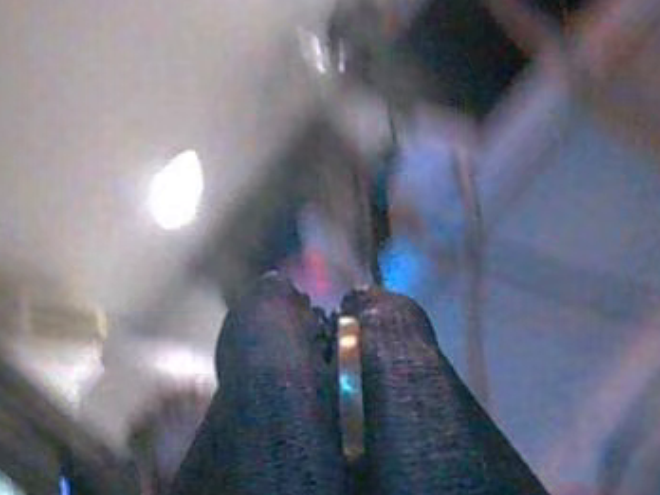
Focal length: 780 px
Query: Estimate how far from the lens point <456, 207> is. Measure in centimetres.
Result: 62.6 centimeters
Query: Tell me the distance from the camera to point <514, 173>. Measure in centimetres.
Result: 64.1 centimeters
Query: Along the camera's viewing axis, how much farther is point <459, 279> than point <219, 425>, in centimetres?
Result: 55.4 centimeters
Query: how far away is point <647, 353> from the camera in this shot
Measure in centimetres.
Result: 61.1 centimeters
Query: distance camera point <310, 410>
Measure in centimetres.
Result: 7.0 centimeters
